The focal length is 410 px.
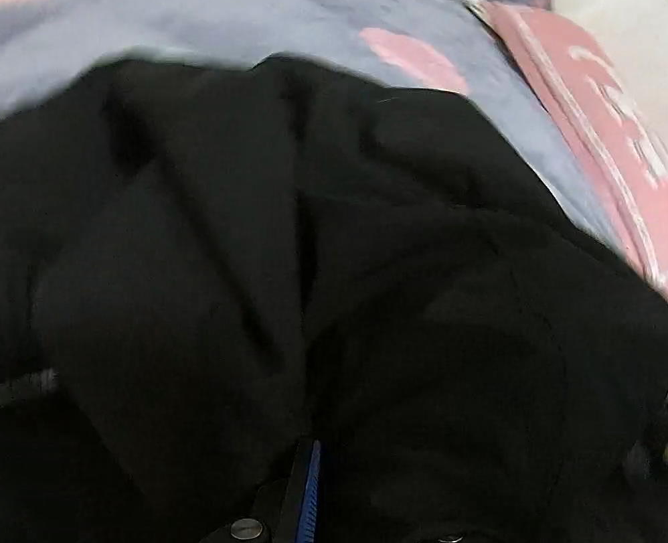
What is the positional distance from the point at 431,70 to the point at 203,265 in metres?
0.474

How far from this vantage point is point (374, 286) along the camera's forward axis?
14.6cm

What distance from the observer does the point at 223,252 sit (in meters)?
0.133

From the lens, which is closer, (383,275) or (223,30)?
(383,275)

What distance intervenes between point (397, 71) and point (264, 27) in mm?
161

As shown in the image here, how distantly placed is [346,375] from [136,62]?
7.93 inches

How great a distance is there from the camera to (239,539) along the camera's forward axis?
0.228ft

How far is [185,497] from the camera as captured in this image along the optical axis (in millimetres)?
104

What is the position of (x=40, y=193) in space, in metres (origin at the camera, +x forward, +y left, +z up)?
(0.144, 0.125, 0.039)

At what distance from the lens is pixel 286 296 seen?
134 mm

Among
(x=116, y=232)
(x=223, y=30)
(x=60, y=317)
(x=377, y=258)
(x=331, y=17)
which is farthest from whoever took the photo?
(x=331, y=17)

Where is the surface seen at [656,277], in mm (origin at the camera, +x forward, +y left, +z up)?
(563, -555, 16)

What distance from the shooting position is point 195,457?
10.8 cm

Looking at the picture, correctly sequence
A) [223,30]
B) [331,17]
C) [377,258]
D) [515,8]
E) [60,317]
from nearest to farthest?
1. [60,317]
2. [377,258]
3. [223,30]
4. [331,17]
5. [515,8]

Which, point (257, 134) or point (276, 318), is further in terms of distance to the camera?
point (257, 134)

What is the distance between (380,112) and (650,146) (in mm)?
739

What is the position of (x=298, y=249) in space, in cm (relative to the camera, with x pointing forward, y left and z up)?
(14.9, 1.3, 0.8)

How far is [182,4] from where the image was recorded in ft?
1.064

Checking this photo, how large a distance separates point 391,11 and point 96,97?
517mm

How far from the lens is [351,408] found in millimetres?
121

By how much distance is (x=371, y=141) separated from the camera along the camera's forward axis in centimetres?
19.5

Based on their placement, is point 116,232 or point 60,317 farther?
point 116,232

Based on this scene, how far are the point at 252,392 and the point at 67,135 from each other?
154 mm
